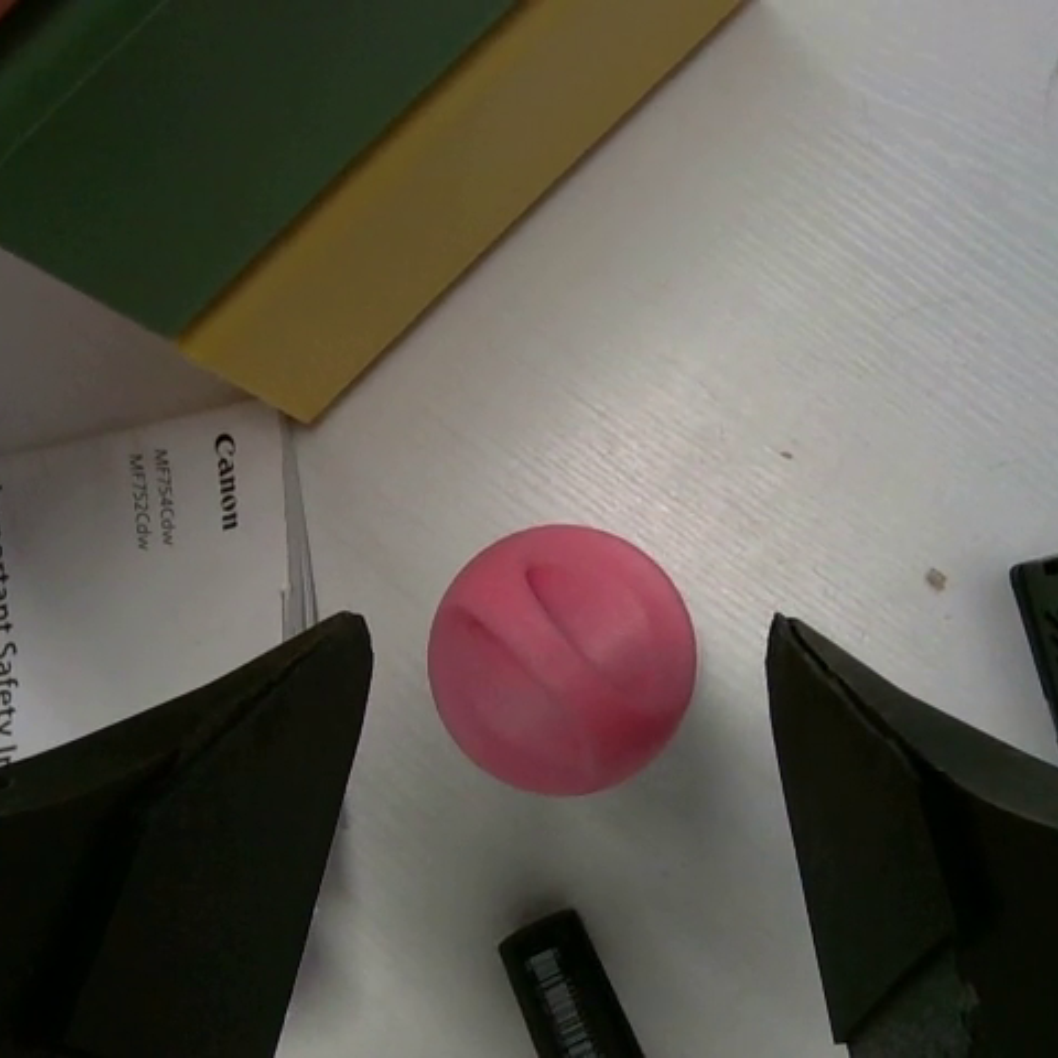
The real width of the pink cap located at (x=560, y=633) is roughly 4.0 cm.
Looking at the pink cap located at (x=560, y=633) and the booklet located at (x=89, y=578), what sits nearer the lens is the pink cap.
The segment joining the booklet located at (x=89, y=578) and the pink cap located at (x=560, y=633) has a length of 20.1 cm.
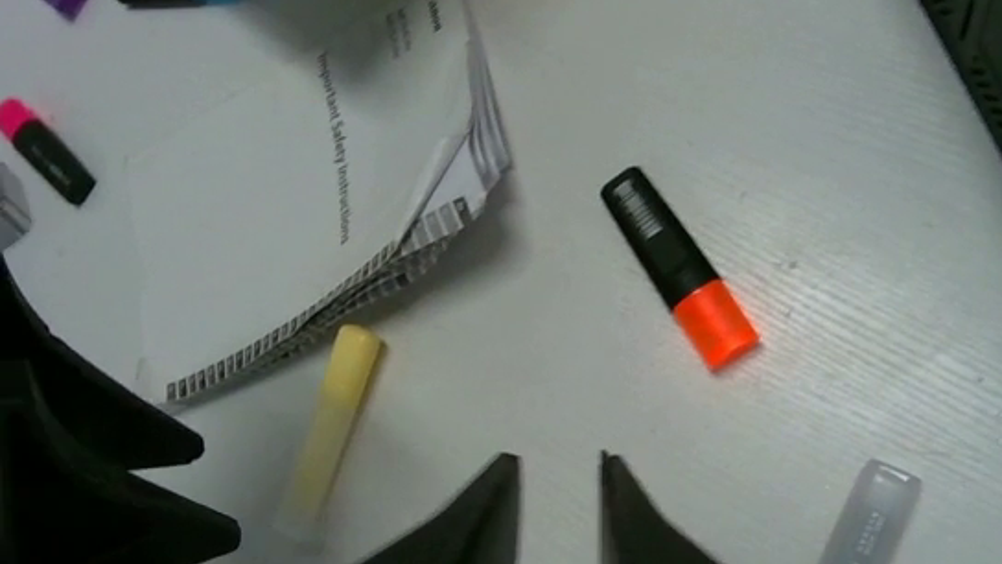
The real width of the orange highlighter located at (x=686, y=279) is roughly 2.5 cm.
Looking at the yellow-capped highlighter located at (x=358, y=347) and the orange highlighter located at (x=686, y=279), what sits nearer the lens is the orange highlighter.
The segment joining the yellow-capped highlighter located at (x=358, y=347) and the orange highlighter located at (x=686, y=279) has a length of 17.5 cm.
